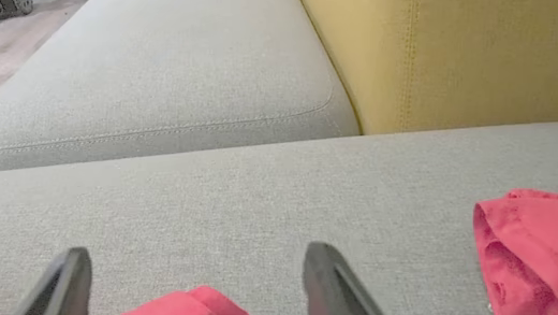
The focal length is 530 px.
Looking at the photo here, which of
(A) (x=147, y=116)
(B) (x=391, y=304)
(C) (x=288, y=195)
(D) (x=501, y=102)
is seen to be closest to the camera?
(B) (x=391, y=304)

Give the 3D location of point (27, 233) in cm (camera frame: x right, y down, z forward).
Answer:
(-19.3, 5.7, 37.9)

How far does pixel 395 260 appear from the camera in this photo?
1.097 feet

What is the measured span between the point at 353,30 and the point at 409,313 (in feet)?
1.702

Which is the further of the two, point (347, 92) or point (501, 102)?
point (347, 92)

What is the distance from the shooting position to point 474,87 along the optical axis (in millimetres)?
606

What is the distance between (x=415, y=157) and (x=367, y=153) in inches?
1.55

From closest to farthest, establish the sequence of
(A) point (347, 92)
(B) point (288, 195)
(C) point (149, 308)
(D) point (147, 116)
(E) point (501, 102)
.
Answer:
(C) point (149, 308), (B) point (288, 195), (E) point (501, 102), (D) point (147, 116), (A) point (347, 92)

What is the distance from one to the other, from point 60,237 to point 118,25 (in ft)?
2.366

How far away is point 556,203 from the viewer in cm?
32.1

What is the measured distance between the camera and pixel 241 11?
1018 mm

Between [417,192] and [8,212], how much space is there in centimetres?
32.8

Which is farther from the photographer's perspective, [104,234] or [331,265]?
[104,234]

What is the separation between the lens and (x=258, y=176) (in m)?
0.445

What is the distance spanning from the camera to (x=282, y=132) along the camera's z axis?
673 mm

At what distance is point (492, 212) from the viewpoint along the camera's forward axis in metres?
0.316

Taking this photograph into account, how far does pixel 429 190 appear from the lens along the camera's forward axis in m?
0.410

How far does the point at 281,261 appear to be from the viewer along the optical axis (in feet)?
1.101

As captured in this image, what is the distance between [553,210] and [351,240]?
0.369 ft

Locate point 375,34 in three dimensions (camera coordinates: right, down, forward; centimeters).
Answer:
(10.7, -13.9, 65.6)

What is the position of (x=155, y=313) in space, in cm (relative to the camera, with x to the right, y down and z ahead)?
(-6.0, 7.6, 24.6)

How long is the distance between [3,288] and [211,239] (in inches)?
5.71

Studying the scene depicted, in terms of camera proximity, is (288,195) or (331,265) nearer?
(331,265)
